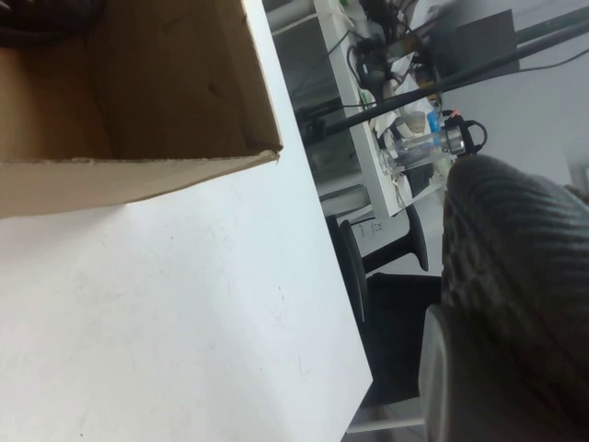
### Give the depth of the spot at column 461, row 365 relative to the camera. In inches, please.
Roughly 3.4 inches.

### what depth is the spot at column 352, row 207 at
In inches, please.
Roughly 55.2 inches.

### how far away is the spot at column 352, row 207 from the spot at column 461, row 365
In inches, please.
Roughly 52.2 inches.

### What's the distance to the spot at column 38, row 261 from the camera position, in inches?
Roughly 12.7 inches.

